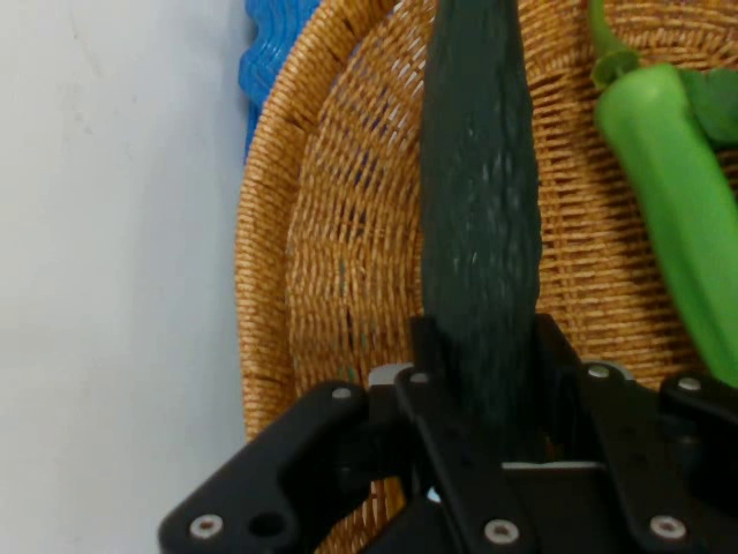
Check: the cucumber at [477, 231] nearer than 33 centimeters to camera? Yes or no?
yes

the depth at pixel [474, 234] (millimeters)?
174 millimeters

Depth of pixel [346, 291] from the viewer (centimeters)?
28.0 centimeters

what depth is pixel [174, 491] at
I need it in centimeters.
39.5 centimeters

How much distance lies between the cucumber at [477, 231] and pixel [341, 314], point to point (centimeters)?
11.2 centimeters

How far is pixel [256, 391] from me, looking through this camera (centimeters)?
23.0 centimeters

